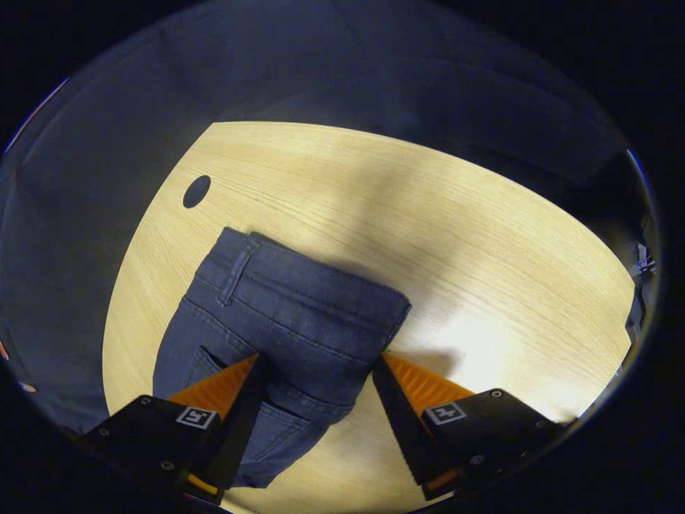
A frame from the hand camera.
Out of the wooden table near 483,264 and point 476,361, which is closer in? point 476,361
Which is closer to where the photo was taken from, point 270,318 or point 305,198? point 270,318
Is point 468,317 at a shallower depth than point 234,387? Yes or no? no
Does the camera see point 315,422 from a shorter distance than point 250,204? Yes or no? yes
